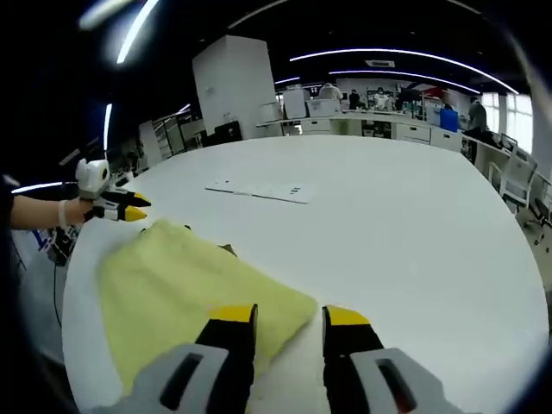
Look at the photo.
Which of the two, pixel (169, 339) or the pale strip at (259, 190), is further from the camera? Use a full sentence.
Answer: Between pixel (169, 339) and the pale strip at (259, 190), the more distant from the lens is the pale strip at (259, 190).
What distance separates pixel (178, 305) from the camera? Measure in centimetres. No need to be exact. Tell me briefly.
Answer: The range from the camera to pixel (178, 305) is 15 centimetres.
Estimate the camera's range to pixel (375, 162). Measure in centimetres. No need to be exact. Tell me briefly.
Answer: The depth of pixel (375, 162) is 41 centimetres.
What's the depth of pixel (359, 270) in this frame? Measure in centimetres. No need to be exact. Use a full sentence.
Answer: Judging by eye, pixel (359, 270) is 17 centimetres from the camera.
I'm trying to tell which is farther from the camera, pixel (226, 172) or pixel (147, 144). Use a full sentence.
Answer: From the camera's viewpoint, the farther of pixel (226, 172) and pixel (147, 144) is pixel (147, 144).
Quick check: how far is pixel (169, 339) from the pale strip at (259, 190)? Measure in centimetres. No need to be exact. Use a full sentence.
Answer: The 3D distance between pixel (169, 339) and the pale strip at (259, 190) comes to 30 centimetres.
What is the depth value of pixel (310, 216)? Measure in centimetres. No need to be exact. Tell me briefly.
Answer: Pixel (310, 216) is at a depth of 26 centimetres.
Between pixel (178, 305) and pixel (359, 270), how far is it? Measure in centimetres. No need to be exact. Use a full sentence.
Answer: The actual distance between pixel (359, 270) and pixel (178, 305) is close to 19 centimetres.
